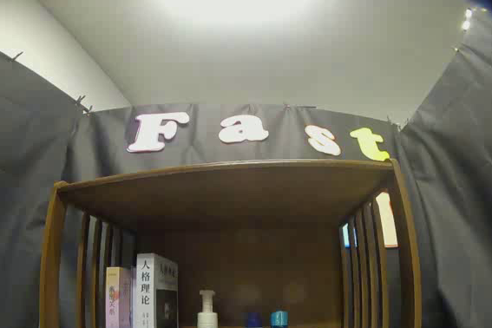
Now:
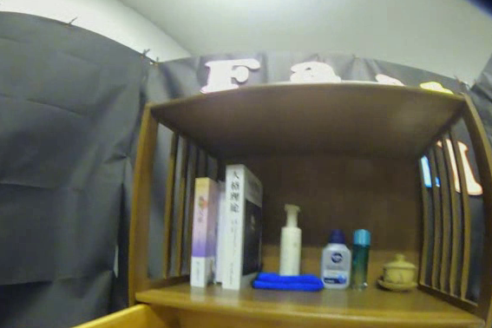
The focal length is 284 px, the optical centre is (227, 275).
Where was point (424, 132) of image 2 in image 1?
[347, 203]
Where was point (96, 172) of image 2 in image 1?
[17, 238]
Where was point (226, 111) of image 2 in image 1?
[141, 191]
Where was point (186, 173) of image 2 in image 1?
[98, 256]
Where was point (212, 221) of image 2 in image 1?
[125, 311]
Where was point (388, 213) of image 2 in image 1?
[307, 286]
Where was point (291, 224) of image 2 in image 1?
[207, 308]
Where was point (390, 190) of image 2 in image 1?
[310, 261]
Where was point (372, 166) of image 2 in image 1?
[291, 237]
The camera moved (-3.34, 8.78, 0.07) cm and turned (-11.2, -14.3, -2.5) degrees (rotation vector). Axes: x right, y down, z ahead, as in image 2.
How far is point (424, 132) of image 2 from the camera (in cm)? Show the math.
Match in image 1: (347, 203)
Lens distortion: too large to triangulate
Depth by eye ≈ 38.7 cm
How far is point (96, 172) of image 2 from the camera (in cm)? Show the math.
Match in image 1: (17, 238)
Lens distortion: too large to triangulate
Depth by eye ≈ 92.7 cm
